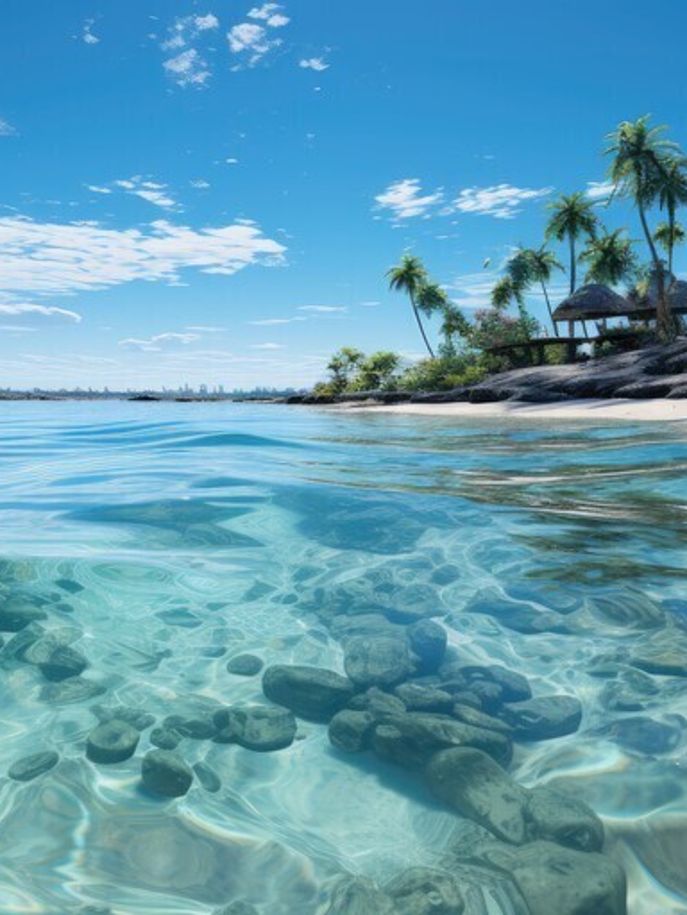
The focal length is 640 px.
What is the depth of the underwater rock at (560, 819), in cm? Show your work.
Opposite edges: (525, 808), (606, 833)
True span ≈ 19.4 cm
Span in the image = √((606 − 525)² + (833 − 808)²) = 85 px
Depth = focal length × true span ÷ span in the image = 640 × 19.4 ÷ 85 = 146.1 cm
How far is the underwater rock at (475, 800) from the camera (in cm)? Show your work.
Opposite edges: (426, 765), (526, 834)
True span ≈ 30.5 cm
Span in the image = √((526 − 426)² + (834 − 765)²) = 121 px
Depth = focal length × true span ÷ span in the image = 640 × 30.5 ÷ 121 = 161.3 cm
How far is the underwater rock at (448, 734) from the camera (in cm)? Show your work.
Opposite edges: (371, 739), (511, 740)
True span ≈ 38.7 cm
Span in the image = √((511 − 371)² + (740 − 739)²) = 140 px
Depth = focal length × true span ÷ span in the image = 640 × 38.7 ÷ 140 = 176.9 cm
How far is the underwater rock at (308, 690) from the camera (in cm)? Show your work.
Opposite edges: (261, 677), (354, 695)
True span ≈ 30.1 cm
Span in the image = √((354 − 261)² + (695 − 677)²) = 95 px
Depth = focal length × true span ÷ span in the image = 640 × 30.1 ÷ 95 = 202.8 cm
